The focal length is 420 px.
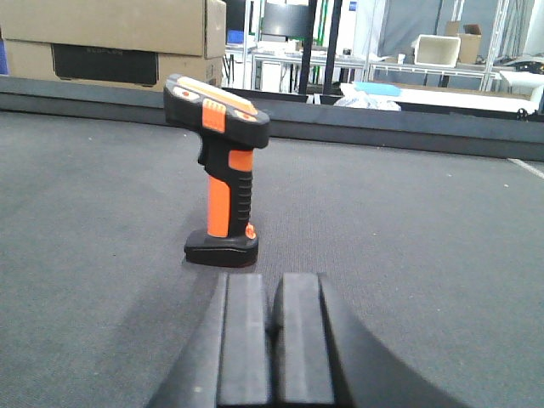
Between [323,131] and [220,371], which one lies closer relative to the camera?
[220,371]

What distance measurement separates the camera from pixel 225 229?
426 mm

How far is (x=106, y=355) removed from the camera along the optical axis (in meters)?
0.306

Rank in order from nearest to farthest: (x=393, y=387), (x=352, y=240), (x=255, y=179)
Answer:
(x=393, y=387)
(x=352, y=240)
(x=255, y=179)

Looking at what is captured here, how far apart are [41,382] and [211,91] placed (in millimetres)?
267

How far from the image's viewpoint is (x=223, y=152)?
399 mm

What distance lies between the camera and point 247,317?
0.093m

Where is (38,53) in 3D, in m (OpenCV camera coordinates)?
(-0.538, -0.311, 0.958)

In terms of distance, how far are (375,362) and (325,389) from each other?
1.1 centimetres

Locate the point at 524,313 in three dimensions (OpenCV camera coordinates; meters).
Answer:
(0.229, 0.113, 0.389)

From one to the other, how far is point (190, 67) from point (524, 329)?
82.3 centimetres

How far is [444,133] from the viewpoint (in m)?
0.905

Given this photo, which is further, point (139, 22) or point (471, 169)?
point (139, 22)

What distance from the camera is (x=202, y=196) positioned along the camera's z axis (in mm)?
597

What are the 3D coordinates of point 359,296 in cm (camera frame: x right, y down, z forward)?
(8.1, 10.0, 39.7)

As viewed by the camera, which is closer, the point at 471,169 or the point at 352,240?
the point at 352,240

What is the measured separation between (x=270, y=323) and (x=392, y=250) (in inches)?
16.52

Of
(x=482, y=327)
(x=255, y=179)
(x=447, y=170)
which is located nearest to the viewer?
(x=482, y=327)

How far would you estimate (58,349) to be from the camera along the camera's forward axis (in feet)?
1.011

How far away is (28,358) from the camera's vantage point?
11.75 inches

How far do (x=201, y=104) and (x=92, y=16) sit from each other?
2.336ft

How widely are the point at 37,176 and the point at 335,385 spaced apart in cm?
66.2

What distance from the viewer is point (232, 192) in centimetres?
41.2
